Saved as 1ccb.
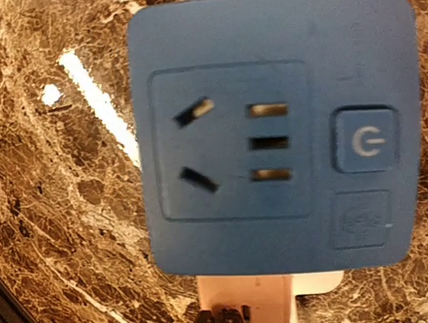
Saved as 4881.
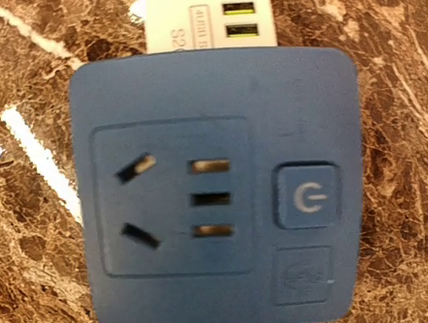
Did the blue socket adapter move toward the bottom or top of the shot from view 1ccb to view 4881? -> Bottom
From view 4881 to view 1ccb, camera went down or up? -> Down
